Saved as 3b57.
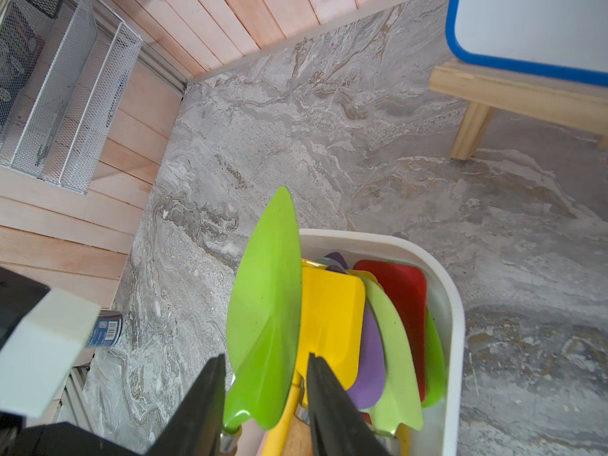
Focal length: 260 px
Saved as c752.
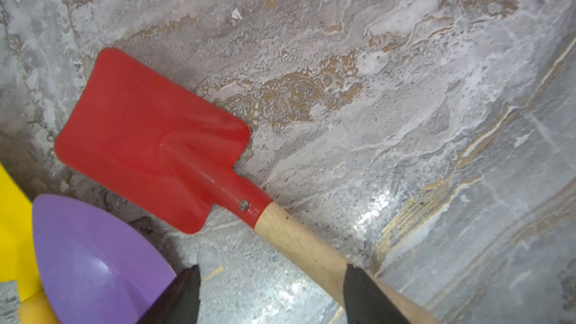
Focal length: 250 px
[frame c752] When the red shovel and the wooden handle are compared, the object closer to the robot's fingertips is the wooden handle.
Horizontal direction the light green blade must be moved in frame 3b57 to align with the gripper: left.
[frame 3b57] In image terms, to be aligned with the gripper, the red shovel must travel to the left.
